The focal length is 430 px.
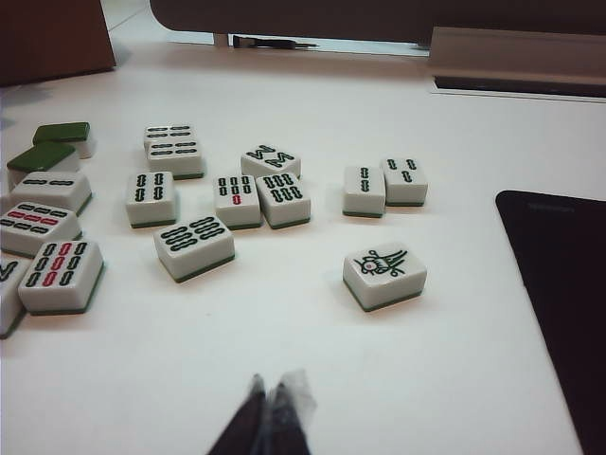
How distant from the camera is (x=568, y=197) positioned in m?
0.37

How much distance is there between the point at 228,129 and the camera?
0.46 m

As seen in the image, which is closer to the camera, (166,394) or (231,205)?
(166,394)

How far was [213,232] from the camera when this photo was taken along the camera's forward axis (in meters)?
0.29

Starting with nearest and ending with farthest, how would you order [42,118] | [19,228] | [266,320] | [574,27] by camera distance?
1. [266,320]
2. [19,228]
3. [42,118]
4. [574,27]

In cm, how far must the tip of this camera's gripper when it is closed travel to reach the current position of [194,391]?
14.2

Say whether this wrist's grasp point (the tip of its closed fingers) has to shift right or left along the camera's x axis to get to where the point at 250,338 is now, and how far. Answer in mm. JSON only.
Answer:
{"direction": "left", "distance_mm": 26}

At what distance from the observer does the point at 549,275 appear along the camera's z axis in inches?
11.59

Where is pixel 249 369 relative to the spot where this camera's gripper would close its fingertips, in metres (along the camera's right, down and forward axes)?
(-0.024, 0.038, 0.137)

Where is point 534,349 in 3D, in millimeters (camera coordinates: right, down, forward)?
(128, 69, 248)

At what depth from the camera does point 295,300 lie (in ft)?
0.89

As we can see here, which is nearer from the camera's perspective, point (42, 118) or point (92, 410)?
point (92, 410)

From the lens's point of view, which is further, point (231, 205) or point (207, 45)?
point (207, 45)

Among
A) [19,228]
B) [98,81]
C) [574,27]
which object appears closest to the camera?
[19,228]

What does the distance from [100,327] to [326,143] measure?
27.6cm

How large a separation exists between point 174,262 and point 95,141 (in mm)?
231

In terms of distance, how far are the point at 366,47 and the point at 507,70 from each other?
8.74 inches

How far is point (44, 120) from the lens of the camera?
18.09 inches

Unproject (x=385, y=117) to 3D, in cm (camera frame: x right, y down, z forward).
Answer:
(8.7, -12.9, 49.9)

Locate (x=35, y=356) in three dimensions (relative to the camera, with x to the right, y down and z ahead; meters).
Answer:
(-0.149, 0.069, 0.233)

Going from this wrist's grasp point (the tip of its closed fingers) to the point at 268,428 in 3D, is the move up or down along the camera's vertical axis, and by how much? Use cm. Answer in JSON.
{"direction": "down", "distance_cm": 5.7}

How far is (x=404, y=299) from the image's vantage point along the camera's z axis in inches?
10.75

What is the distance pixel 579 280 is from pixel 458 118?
0.27 meters

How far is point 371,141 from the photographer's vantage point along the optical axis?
44.9 cm

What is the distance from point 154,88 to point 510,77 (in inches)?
19.50

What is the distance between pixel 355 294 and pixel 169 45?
0.59m

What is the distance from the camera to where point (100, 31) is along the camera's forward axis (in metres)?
0.55
